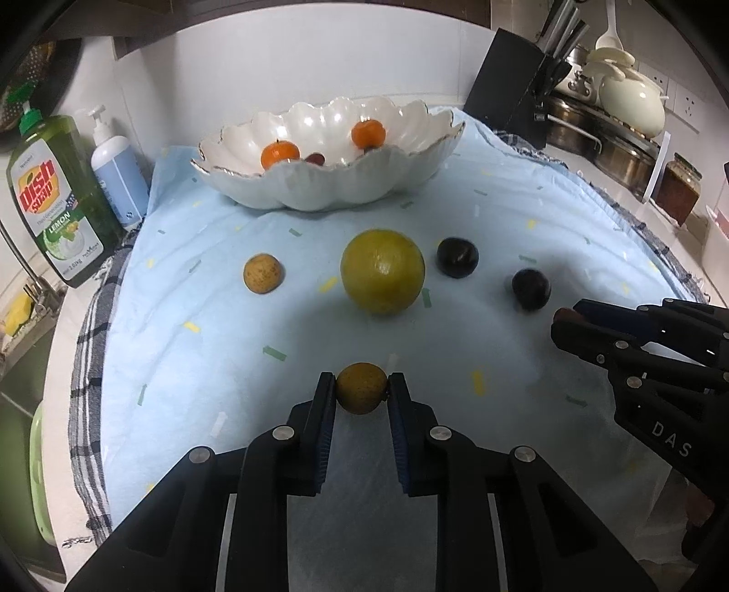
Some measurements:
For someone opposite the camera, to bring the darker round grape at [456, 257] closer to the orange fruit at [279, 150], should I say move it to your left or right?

right

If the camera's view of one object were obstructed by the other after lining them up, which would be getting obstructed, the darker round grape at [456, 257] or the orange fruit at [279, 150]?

the orange fruit

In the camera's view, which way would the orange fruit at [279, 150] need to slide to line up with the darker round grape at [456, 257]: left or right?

right

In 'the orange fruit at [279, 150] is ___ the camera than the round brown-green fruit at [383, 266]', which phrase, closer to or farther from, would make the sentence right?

farther from

